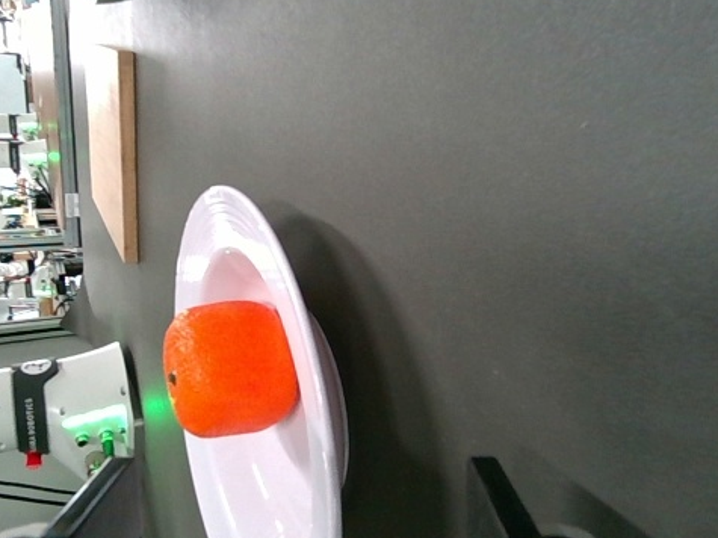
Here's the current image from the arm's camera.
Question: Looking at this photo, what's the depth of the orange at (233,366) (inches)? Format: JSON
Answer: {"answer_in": 10.0}

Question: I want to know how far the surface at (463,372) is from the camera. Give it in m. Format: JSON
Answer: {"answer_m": 0.184}

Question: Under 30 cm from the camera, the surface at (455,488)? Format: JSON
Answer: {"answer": true}

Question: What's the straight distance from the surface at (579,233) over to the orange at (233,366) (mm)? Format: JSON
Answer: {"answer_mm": 162}

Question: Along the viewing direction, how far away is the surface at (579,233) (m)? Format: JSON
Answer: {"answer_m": 0.143}

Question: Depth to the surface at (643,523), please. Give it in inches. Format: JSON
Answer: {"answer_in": 5.3}

